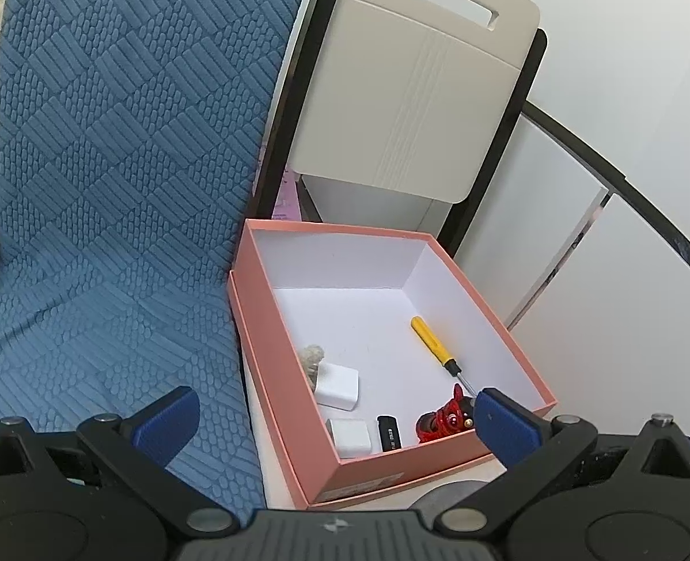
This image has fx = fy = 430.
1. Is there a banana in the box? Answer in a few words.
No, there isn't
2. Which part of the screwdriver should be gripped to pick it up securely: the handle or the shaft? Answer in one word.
Handle
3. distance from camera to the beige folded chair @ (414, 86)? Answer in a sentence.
I'd estimate 20.4 inches.
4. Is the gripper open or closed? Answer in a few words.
It is open
